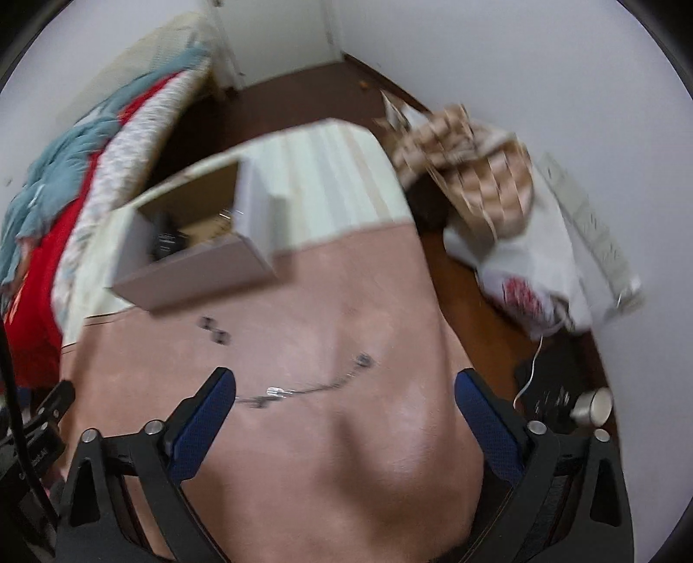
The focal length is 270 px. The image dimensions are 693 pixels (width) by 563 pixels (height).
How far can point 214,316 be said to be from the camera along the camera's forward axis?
0.801 ft

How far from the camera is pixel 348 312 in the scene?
228 millimetres

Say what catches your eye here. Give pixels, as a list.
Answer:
- thin chain [302, 389]

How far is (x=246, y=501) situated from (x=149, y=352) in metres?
0.19

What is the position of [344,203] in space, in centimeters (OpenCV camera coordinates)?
(0.0, -9.9, 27.9)

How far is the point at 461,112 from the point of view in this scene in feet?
1.76

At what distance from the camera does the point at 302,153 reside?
32.5 cm

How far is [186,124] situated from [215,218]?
1984mm

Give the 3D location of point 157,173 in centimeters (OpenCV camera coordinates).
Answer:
(-112.7, -73.2, 120.0)

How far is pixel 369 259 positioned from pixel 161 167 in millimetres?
1684

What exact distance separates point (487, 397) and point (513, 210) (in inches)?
22.53

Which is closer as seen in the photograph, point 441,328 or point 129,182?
point 441,328

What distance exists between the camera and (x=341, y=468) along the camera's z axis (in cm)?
17.5

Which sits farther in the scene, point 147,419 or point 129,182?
point 129,182

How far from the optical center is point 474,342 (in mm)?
614

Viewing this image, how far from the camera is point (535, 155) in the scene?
519 mm

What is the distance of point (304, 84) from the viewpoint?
1416 mm

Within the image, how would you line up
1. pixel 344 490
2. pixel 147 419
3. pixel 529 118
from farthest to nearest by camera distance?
1. pixel 529 118
2. pixel 147 419
3. pixel 344 490
